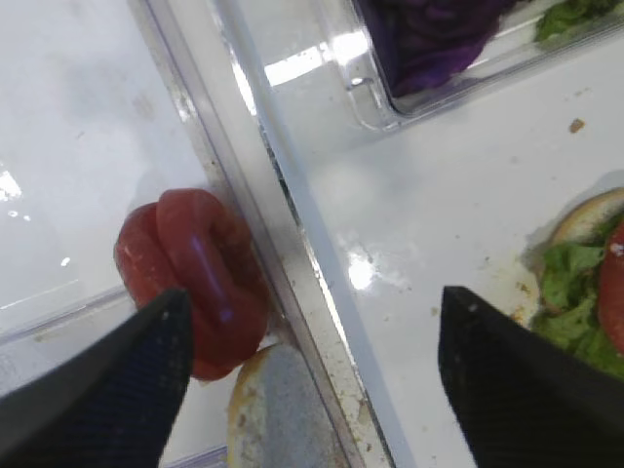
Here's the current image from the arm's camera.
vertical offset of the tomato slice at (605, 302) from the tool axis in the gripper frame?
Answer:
Down 4.5 centimetres
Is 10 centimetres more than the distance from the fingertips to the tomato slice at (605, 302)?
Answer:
No
